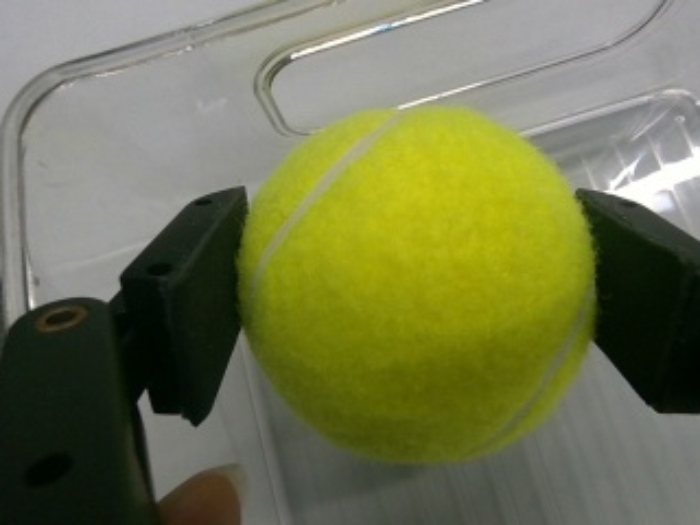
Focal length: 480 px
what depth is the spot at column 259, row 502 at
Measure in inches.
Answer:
The camera sees the spot at column 259, row 502 at a depth of 4.8 in.
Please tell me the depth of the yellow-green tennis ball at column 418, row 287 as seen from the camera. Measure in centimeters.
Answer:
Along the camera's viewing axis, the yellow-green tennis ball at column 418, row 287 is 7.7 cm out.
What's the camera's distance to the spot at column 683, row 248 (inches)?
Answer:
Looking through the camera, the spot at column 683, row 248 is about 3.0 in away.
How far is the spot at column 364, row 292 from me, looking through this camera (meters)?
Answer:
The depth of the spot at column 364, row 292 is 0.079 m.
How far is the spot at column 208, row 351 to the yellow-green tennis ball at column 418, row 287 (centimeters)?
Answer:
The actual distance between the spot at column 208, row 351 and the yellow-green tennis ball at column 418, row 287 is close to 3.9 cm.
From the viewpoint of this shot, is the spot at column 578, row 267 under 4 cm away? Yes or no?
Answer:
no
